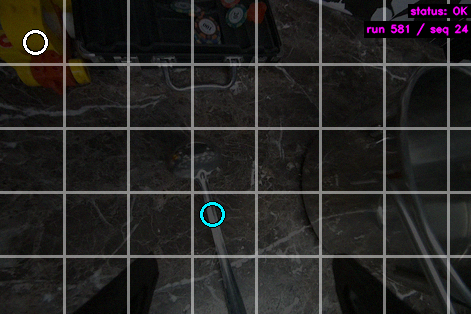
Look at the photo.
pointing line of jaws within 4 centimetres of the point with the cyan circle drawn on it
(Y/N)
N
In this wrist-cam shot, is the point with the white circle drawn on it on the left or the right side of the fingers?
left
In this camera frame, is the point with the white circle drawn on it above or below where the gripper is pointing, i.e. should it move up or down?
up
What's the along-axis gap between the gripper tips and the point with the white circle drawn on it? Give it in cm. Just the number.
15.6
